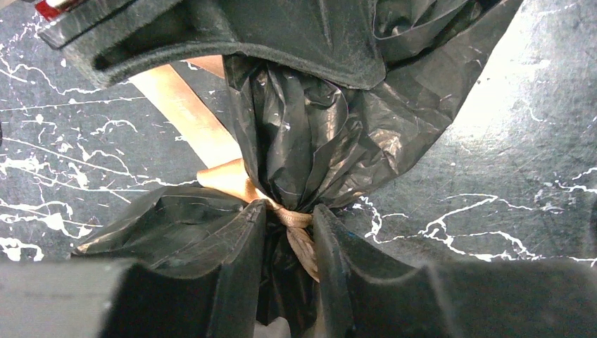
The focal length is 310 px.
Projected onto the approach axis, the distance from the fingertips to the tan ribbon located at <160, 84> comes to 84 mm.
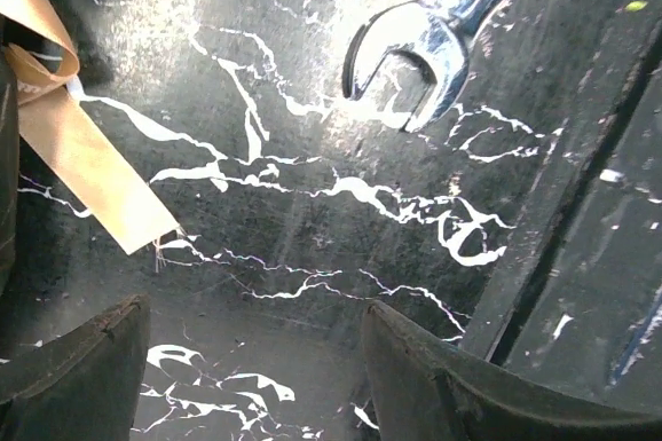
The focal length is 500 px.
Projected onto the approach axis, the distance from the fingertips to the wrench located at <426, 29> comes to 108 mm.
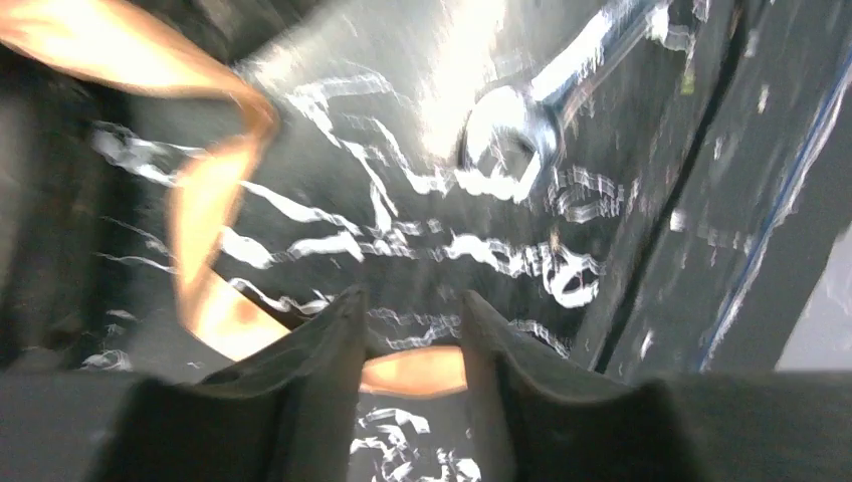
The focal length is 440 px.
Projected onto the approach axis, the distance from the fingertips to the tan ribbon located at <98, 39> comes to 37 mm.
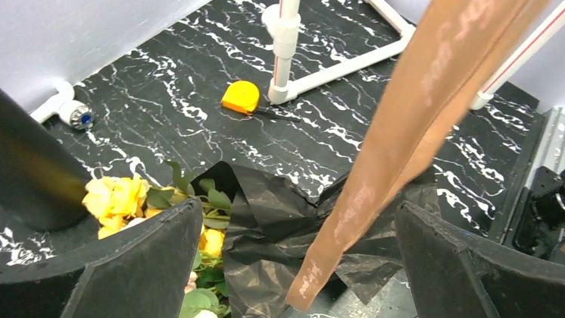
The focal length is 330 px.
Projected onto the approach axis, the distance from the fingertips to the crinkled black wrapping paper located at <278, 218> comes to 130 mm.
